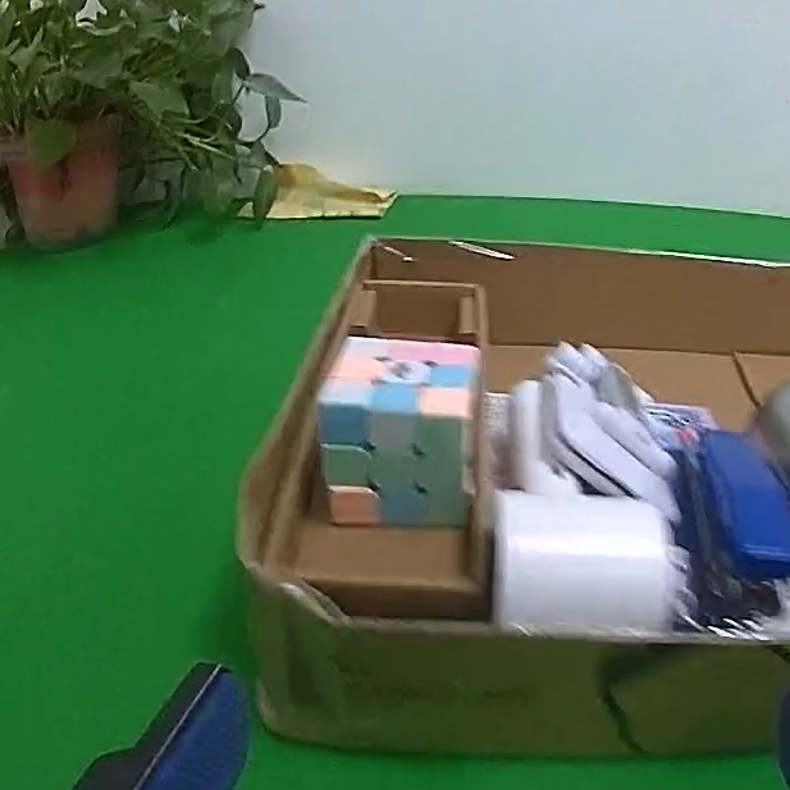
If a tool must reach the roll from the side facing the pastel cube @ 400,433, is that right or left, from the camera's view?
left
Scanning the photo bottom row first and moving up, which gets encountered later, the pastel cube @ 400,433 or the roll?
the pastel cube
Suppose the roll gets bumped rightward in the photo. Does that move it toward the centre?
no
